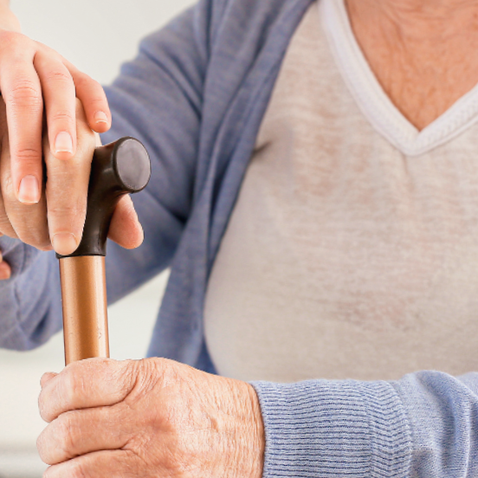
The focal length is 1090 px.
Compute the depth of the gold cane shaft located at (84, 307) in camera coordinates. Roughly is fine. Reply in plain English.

69 centimeters or so.

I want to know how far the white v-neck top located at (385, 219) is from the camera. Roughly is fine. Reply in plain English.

Approximately 97 centimeters.

